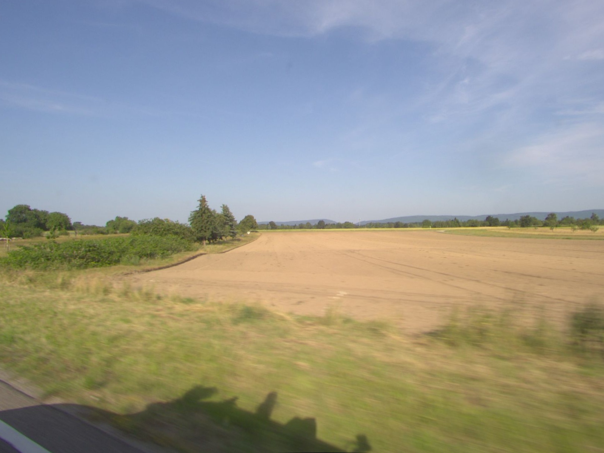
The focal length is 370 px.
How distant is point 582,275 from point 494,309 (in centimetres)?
1085

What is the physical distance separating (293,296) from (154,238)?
1270 inches

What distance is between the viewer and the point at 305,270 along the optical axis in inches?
917

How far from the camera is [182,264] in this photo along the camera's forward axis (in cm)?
3372

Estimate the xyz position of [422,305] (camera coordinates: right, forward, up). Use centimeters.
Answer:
(352, 1060, -221)

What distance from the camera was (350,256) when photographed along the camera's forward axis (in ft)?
111

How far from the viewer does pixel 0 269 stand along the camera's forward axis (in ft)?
65.6

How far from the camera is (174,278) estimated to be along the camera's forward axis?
21123mm

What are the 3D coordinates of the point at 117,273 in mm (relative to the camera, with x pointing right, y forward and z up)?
(-11352, 23581, -2819)

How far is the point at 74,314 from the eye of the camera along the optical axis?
25.5 ft

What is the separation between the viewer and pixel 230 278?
19.7m

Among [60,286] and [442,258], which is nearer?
[60,286]

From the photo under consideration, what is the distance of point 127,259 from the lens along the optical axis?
27.9 m

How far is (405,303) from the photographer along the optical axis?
36.3 ft

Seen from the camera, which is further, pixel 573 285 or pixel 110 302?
pixel 573 285

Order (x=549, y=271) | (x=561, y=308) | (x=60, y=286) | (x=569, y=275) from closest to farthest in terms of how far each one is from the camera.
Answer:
(x=561, y=308)
(x=60, y=286)
(x=569, y=275)
(x=549, y=271)

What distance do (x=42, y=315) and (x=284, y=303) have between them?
6266mm

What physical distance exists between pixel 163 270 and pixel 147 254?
6.52 m

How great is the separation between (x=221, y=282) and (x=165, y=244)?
2370 centimetres

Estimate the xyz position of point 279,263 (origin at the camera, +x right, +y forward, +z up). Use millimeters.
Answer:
(-1736, 29616, -2857)

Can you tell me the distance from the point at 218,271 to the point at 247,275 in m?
4.11

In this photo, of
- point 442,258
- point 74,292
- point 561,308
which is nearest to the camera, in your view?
point 561,308
